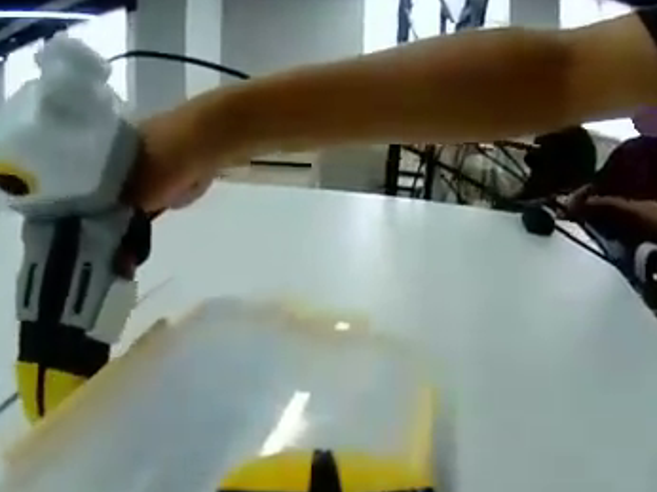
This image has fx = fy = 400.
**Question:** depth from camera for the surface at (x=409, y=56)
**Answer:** The depth is 0.220 metres.

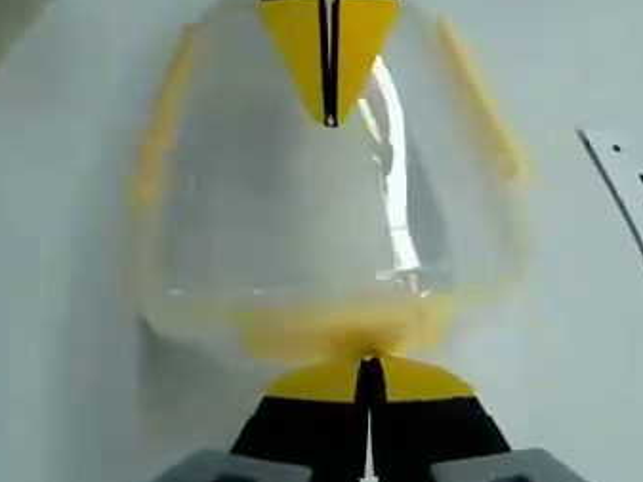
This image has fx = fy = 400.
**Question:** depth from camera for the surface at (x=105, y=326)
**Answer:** The depth is 0.191 metres.

